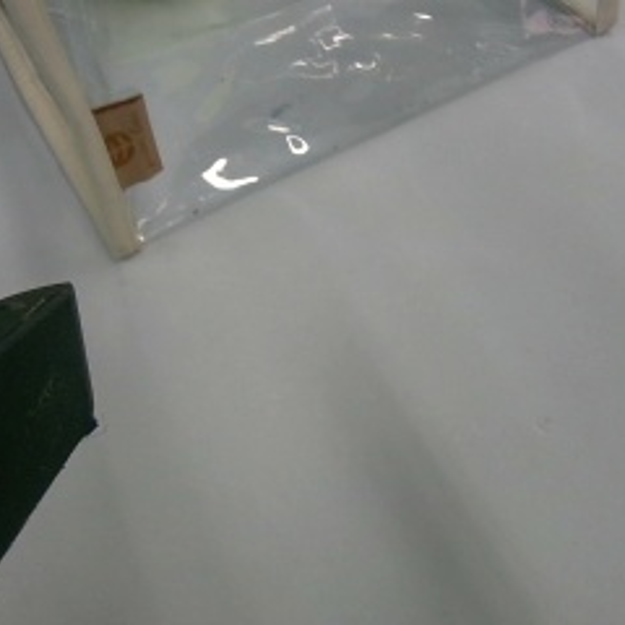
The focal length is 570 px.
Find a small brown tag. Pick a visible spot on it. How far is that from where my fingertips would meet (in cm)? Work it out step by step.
Where the fingertips would meet: at (371, 345), depth ≈ 11.2 cm
Small brown tag: at (123, 115), depth ≈ 17.5 cm
Ahead = object depth - fingertip depth = 17.5 - 11.2 = 6.3 cm
Right of the fingertips ≈ -7.2 cm
Down from the fingertips ≈ -6.7 cm
Straight-line distance = √(ahead² + right² + down²) = √(6.3² + (-7.2)² + (-6.7)²) = 11.7 cm
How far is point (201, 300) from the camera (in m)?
0.21
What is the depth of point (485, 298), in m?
0.20
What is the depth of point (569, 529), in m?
0.16
